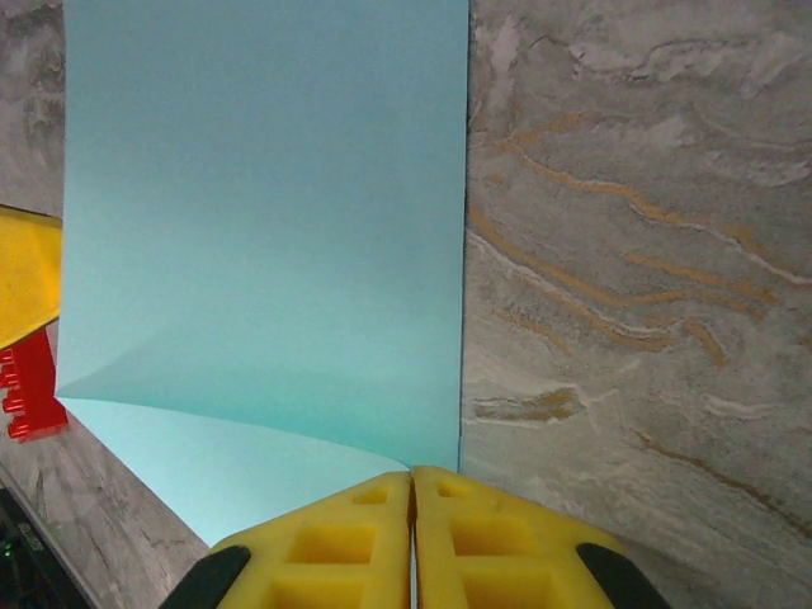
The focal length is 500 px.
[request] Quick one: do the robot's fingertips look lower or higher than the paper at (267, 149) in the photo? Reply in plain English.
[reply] The robot's fingertips are lower in the photo.
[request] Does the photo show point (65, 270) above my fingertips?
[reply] Yes.
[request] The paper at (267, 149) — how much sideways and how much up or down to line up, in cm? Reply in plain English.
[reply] Move 4.0 centimetres left and 5.2 centimetres up.
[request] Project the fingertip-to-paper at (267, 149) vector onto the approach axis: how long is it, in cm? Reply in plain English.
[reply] Still 7.6 centimetres.
